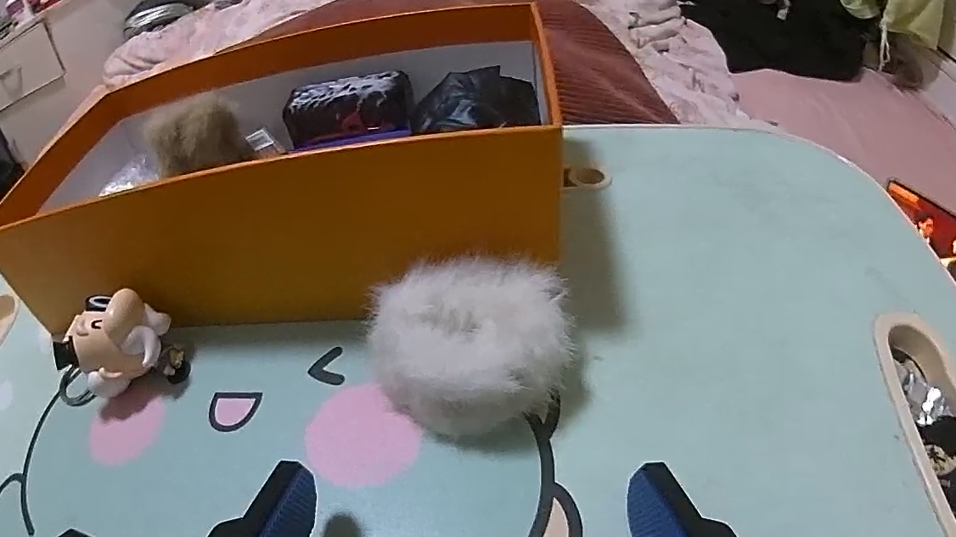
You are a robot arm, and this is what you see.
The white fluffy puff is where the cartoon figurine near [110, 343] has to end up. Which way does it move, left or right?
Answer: Right
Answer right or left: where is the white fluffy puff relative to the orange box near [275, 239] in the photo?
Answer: Right
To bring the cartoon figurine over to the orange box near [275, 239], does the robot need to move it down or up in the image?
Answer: Up
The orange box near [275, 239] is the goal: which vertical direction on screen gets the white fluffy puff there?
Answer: Up
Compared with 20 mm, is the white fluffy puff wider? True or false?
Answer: True
